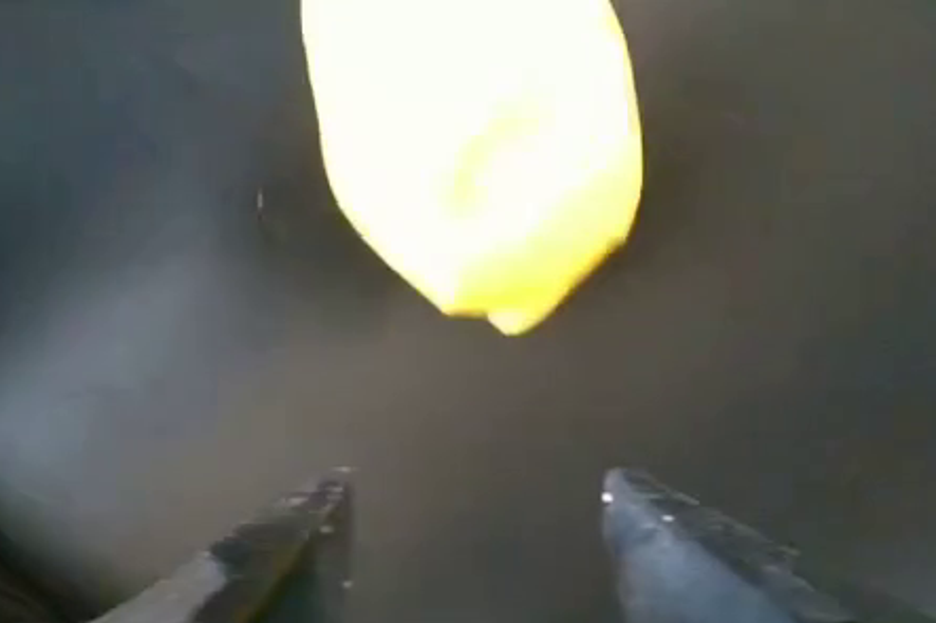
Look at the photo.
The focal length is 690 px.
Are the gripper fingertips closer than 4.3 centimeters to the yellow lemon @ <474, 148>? no
